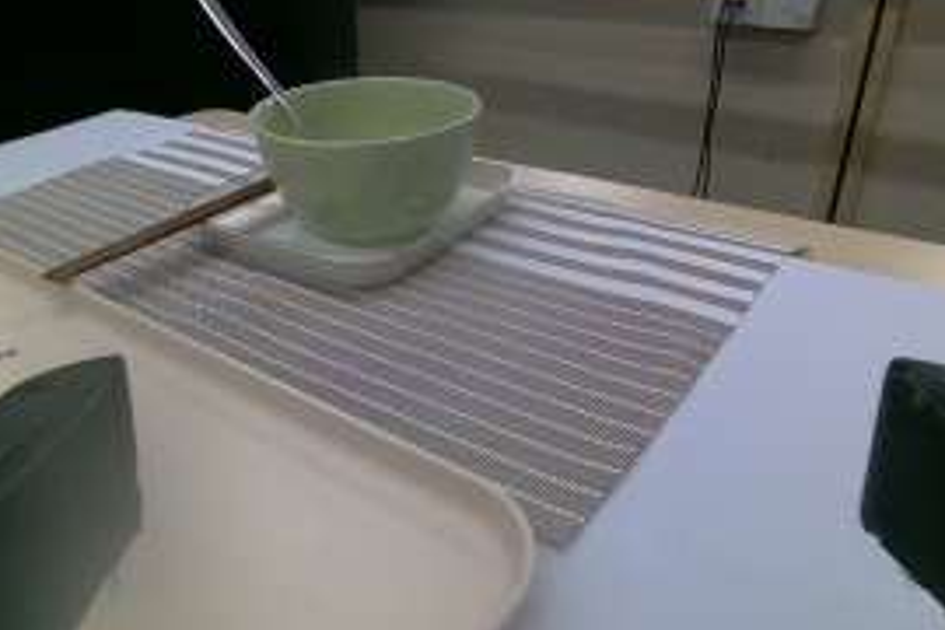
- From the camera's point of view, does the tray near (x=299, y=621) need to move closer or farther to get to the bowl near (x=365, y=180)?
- Farther.
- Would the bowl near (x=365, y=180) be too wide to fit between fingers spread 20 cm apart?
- No.
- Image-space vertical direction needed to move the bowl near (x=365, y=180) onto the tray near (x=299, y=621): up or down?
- Down.
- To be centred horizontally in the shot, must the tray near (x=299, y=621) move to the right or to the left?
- Right.
